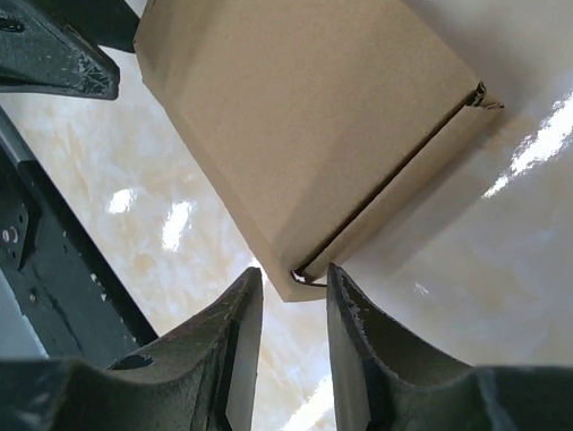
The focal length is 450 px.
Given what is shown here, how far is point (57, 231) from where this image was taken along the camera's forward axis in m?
0.337

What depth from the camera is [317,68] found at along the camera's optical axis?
0.446ft

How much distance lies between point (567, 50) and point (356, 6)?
0.059 m

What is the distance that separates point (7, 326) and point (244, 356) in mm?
428

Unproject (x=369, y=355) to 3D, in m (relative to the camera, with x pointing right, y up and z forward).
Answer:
(0.015, -0.025, 0.077)

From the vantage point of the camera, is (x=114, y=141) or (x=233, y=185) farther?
(x=114, y=141)

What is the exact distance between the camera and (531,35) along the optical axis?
0.122m

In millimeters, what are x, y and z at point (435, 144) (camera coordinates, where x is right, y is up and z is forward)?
(40, 19, 118)

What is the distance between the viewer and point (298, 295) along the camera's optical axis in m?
0.159

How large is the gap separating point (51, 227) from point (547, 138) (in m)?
0.335

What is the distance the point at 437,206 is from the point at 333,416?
0.106 meters

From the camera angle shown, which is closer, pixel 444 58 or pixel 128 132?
pixel 444 58

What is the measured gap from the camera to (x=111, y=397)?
38mm

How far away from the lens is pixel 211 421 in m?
0.062

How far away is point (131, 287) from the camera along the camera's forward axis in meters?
0.284

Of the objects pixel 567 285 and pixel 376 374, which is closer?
pixel 376 374

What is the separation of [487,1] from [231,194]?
106 mm

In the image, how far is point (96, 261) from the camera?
0.313 m

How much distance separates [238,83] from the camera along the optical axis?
157 millimetres

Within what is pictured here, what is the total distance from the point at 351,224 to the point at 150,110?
0.153m

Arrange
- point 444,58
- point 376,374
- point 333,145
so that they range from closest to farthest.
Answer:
point 376,374
point 444,58
point 333,145

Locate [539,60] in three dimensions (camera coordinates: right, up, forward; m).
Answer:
(0.071, 0.044, 0.121)

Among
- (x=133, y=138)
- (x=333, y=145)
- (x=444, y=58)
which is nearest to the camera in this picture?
(x=444, y=58)
